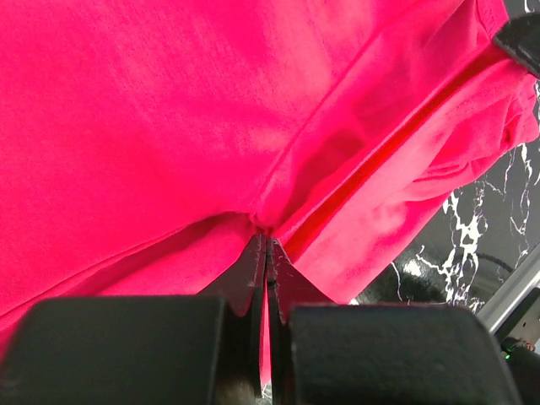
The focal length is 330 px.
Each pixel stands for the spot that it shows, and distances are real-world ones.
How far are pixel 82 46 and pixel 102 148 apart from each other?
3.5 cm

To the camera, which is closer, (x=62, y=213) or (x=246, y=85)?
(x=62, y=213)

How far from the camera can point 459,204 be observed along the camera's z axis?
0.266m

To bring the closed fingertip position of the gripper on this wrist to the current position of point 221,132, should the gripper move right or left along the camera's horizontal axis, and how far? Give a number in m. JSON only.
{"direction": "left", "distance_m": 0.020}

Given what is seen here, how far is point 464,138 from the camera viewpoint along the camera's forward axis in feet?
0.652

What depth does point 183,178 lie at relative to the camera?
5.45 inches

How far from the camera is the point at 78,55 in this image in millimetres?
114

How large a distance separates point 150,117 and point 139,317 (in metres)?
0.111

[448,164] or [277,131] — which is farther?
[448,164]

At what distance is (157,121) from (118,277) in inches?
2.63

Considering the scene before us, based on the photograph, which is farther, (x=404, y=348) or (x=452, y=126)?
(x=452, y=126)

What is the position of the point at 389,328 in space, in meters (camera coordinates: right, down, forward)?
(0.012, 0.012, 0.032)

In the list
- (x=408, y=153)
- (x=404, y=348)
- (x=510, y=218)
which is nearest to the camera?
(x=404, y=348)

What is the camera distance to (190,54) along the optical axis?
13.1 centimetres

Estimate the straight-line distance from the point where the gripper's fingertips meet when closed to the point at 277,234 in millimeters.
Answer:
17

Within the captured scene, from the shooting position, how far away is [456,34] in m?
0.200

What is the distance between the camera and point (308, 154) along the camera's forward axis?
0.560 feet

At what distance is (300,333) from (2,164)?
126mm

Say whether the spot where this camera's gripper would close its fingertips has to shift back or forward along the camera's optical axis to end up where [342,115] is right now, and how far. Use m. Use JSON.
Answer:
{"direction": "forward", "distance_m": 0.026}

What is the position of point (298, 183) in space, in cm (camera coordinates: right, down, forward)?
(1.4, -1.1, 16.9)

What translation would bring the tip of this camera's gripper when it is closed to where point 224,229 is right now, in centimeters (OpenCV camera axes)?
(-2.0, -0.8, 0.9)

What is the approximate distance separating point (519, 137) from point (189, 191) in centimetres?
25.0

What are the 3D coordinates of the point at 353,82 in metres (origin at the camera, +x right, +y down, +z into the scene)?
(0.044, -0.066, 0.175)

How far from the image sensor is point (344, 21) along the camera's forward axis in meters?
0.166

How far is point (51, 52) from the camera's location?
11.1 centimetres

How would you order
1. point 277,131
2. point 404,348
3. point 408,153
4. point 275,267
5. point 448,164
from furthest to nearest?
point 448,164 → point 408,153 → point 277,131 → point 275,267 → point 404,348

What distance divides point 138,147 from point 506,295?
1.286 feet
